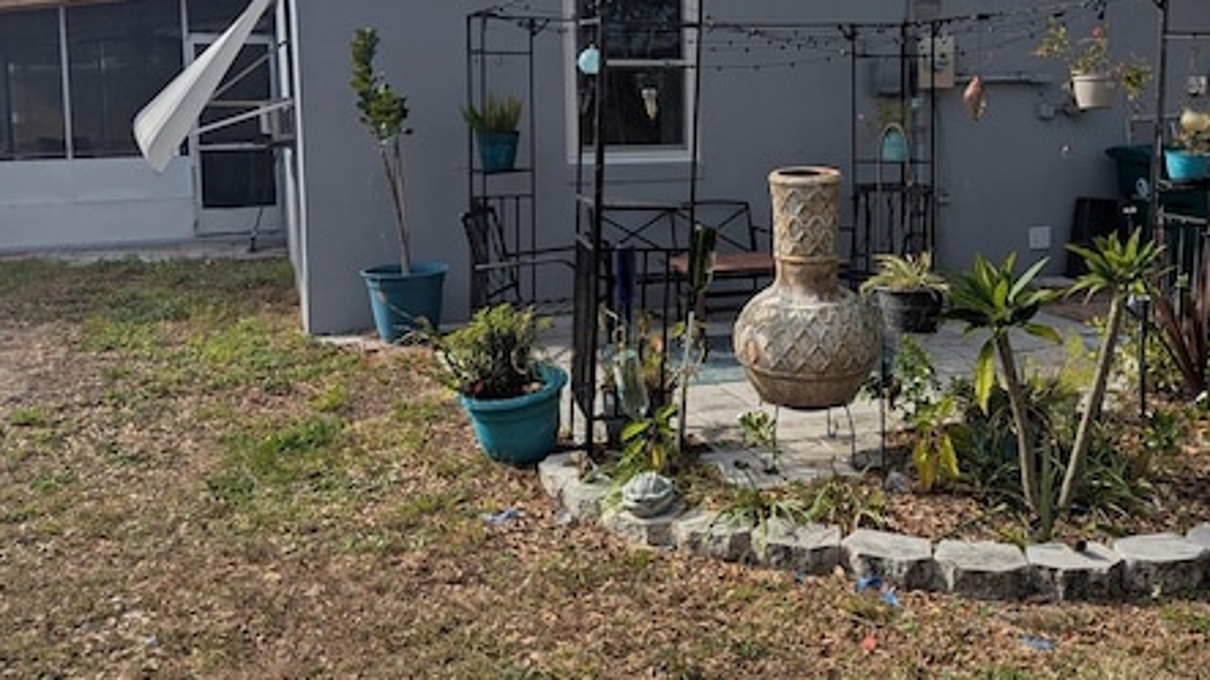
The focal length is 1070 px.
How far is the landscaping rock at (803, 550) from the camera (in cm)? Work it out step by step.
Endpoints: (752, 540), (843, 554)
Physical span ≈ 30.0 cm
Apparent span = √((843 − 752)² + (554 − 540)²) = 92 px
Distance = focal length × physical span ÷ apparent span = 1070 × 30.0 ÷ 92 = 348.9 cm
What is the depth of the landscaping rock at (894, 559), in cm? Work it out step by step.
Endpoints: (843, 550), (934, 567)
Physical span ≈ 29.5 cm
Apparent span = √((934 − 843)² + (567 − 550)²) = 93 px
Distance = focal length × physical span ÷ apparent span = 1070 × 29.5 ÷ 93 = 339.4 cm
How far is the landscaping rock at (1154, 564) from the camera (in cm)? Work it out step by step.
Endpoints: (1121, 569), (1207, 560)
Physical span ≈ 27.1 cm
Apparent span = √((1207 − 1121)² + (569 − 560)²) = 86 px
Distance = focal length × physical span ÷ apparent span = 1070 × 27.1 ÷ 86 = 337.2 cm
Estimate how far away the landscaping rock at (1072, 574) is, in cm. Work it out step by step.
Endpoints: (1029, 569), (1119, 569)
Physical span ≈ 27.7 cm
Apparent span = 1119 − 1029 = 90 px
Distance = focal length × physical span ÷ apparent span = 1070 × 27.7 ÷ 90 = 329.3 cm
